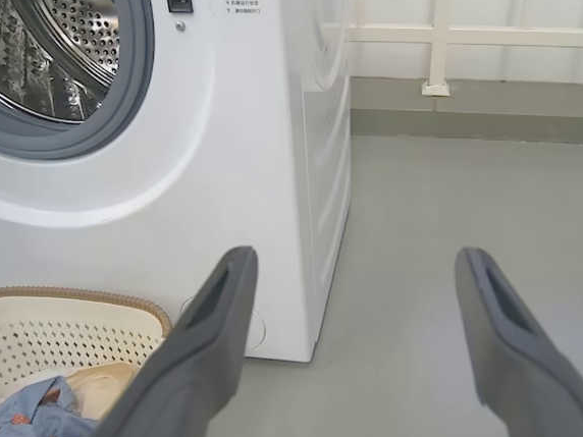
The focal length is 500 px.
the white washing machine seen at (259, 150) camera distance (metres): 0.475
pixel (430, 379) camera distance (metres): 0.634
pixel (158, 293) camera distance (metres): 0.623
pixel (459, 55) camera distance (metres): 1.306
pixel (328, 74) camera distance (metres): 0.619
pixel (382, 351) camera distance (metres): 0.674
